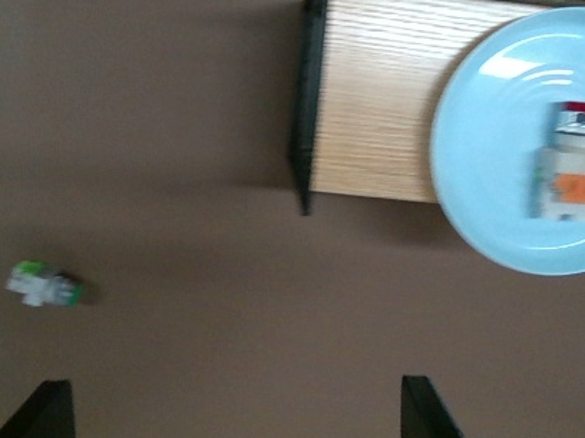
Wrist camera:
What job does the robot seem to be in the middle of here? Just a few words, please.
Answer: Probably picking up small objects
What's the distance from my viewpoint to the plate at (486, 140)?
Answer: 386 millimeters
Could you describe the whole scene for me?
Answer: The camera looks at a plain brown surface, with two dark gripper fingers showing along the bottom edge. A light blue plate at the right overlaps a pale wood-grain panel with a dark edge and holds a small item in white, orange and red. Off to the left, a small blurry white and green object lies by itself.
What's the depth to the spot at (373, 89)?
Answer: 386 millimeters
The spot at (373, 89) from pixel (138, 89), distance?
Answer: 258 millimeters
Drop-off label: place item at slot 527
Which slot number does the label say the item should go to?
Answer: Slot 527
Compute the depth of pixel (138, 89) in camera coordinates.
Answer: 534 millimeters
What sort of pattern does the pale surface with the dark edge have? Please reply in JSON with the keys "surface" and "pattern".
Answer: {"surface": "pale tan panel with a dark edge", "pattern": "fine wood-grain lines"}
